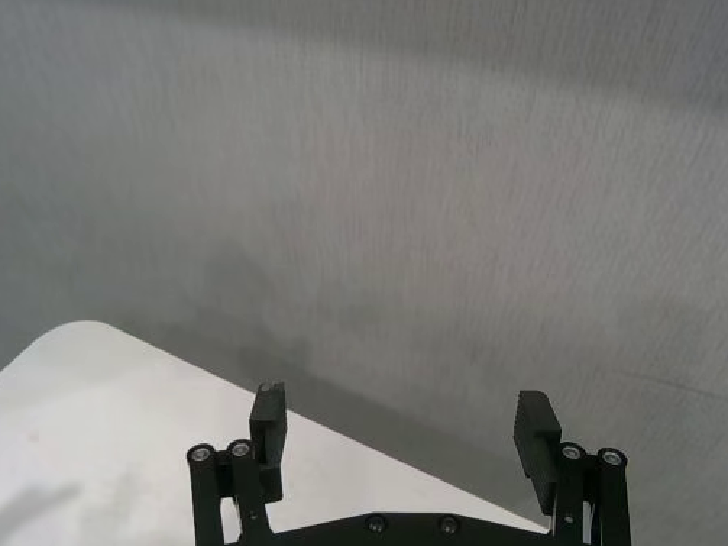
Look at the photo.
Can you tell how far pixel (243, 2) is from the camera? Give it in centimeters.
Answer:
Estimated at 38.7 centimeters.
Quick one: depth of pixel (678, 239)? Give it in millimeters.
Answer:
Pixel (678, 239) sits about 360 millimeters away.
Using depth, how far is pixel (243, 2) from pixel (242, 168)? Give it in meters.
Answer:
Straight line: 0.147 meters.
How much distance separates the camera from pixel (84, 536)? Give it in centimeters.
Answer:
Roughly 40.7 centimeters.
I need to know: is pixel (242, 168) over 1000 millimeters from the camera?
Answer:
Nope
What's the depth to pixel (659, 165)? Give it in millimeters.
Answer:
It's roughly 334 millimeters from the lens.
